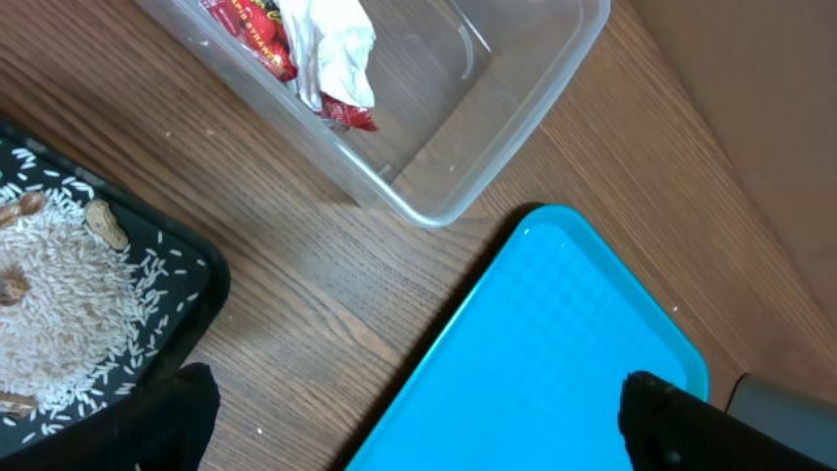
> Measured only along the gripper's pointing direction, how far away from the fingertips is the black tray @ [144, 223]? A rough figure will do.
14cm
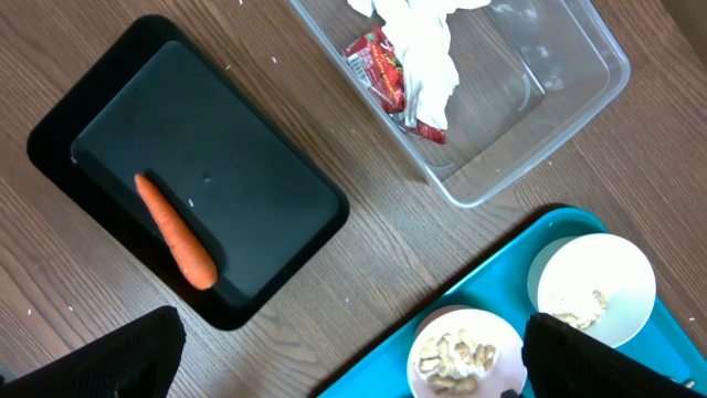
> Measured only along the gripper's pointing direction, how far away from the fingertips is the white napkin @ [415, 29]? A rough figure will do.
31cm
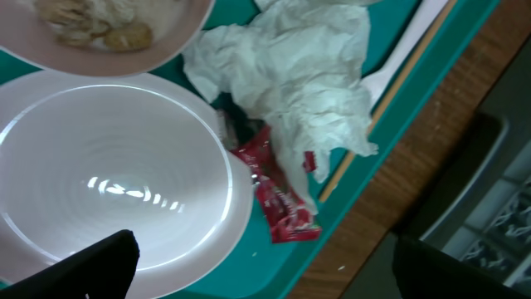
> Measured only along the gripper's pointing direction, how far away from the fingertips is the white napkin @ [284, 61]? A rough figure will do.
10cm
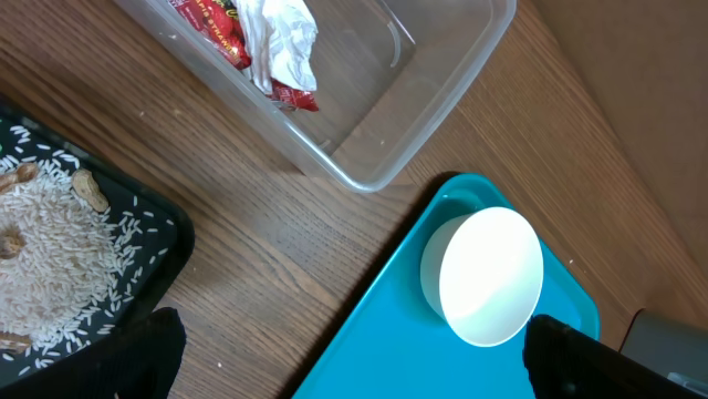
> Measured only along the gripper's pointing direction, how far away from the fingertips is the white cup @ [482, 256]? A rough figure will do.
21cm
